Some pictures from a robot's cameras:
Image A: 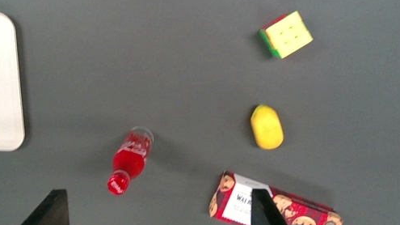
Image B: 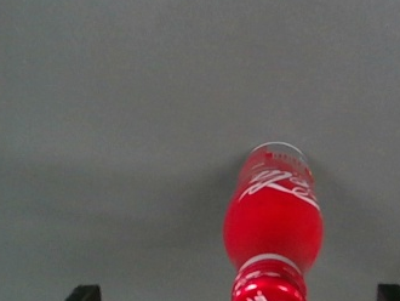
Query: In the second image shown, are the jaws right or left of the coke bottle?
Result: Left.
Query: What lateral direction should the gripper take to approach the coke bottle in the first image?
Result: Left.
